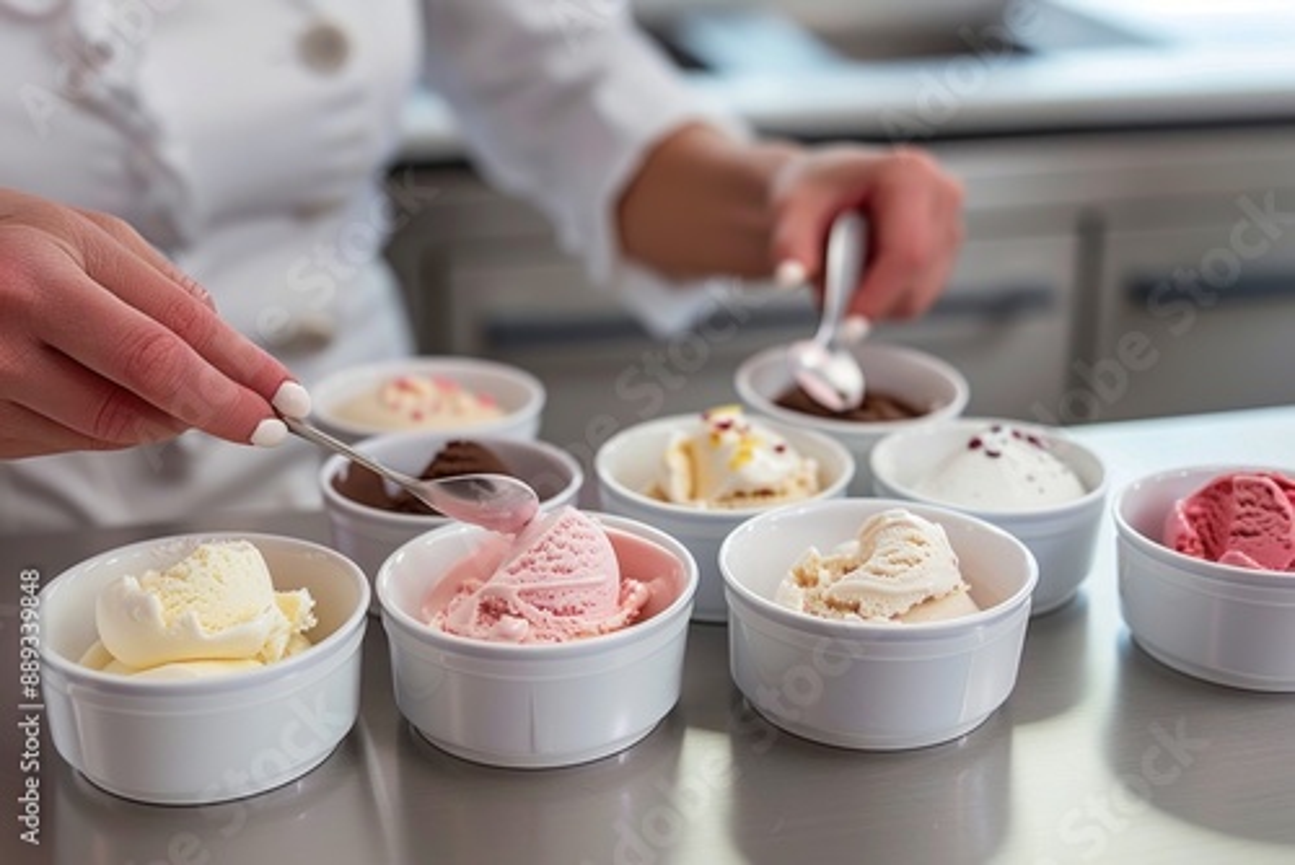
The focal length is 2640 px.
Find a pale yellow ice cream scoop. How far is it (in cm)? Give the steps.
Position in the image: (200, 615)
Endpoints: (99, 630), (312, 602)
Size in pixels = √((312 - 99)² + (630 - 602)²) = 215 px
True size ≈ 6.2 cm
Depth = focal length × true size / size in pixels = 2640 × 6.2 / 215 = 76.1 cm
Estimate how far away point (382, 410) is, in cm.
99.5
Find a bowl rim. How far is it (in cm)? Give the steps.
Position in the image: (208, 682)
Endpoints: (40, 643), (369, 604)
Size in pixels = √((369 - 40)² + (643 - 604)²) = 331 px
True size ≈ 9.5 cm
Depth = focal length × true size / size in pixels = 2640 × 9.5 / 331 = 75.8 cm
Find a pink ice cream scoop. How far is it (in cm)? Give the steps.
Position in the image: (547, 586)
Endpoints: (428, 617), (617, 568)
Size in pixels = √((617 - 428)² + (617 - 568)²) = 195 px
True size ≈ 5.9 cm
Depth = focal length × true size / size in pixels = 2640 × 5.9 / 195 = 79.9 cm
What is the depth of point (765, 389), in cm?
103.1
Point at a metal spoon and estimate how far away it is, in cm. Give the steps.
Position in the image: (446, 490)
Endpoints: (281, 418), (532, 516)
Size in pixels = √((532 - 281)² + (516 - 418)²) = 269 px
True size ≈ 8.4 cm
Depth = focal length × true size / size in pixels = 2640 × 8.4 / 269 = 82.4 cm
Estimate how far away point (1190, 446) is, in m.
1.00
